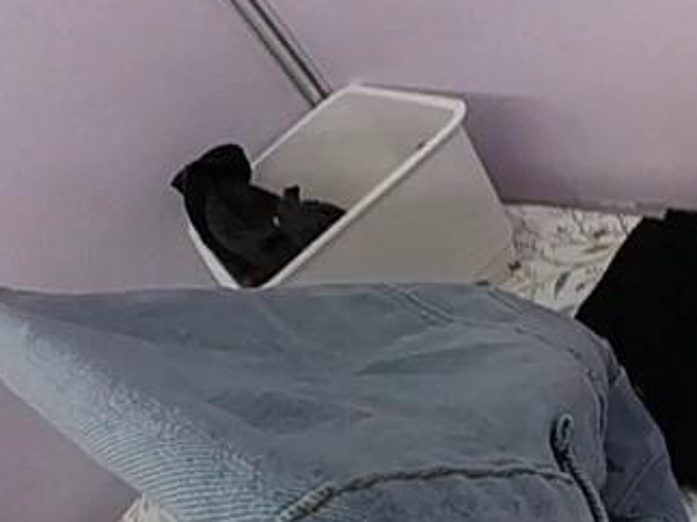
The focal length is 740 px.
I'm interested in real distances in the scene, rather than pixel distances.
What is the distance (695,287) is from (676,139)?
5.48 inches

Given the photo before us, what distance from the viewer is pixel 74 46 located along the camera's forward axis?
32.05 inches

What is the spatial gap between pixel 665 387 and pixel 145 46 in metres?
0.703

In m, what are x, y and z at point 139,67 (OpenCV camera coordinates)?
(-0.257, -0.238, 0.861)

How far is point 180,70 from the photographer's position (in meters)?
0.889

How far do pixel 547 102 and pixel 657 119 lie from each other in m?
0.121

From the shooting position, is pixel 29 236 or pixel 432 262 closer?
pixel 432 262

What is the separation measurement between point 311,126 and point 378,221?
32.4 cm

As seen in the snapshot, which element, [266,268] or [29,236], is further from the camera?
[29,236]

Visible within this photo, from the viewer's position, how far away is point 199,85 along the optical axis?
35.58 inches

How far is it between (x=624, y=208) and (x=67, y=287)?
633 millimetres

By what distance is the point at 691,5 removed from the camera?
0.474 meters

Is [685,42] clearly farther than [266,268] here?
No

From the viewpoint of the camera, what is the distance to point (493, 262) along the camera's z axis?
72.8 cm

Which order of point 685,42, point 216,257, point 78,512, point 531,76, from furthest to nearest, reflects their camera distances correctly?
point 78,512, point 216,257, point 531,76, point 685,42

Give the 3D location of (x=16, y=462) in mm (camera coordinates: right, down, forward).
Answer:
(-414, 238, 822)

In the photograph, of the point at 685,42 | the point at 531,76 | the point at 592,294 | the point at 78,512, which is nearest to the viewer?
the point at 685,42

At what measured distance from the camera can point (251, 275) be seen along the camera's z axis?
704 mm

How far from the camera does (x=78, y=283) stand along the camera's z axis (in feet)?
2.785

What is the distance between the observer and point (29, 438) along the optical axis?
0.830m

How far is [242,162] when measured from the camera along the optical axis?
33.88 inches

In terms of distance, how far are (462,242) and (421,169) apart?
0.096 metres

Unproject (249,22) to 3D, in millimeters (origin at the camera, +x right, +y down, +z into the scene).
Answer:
(-132, -310, 921)
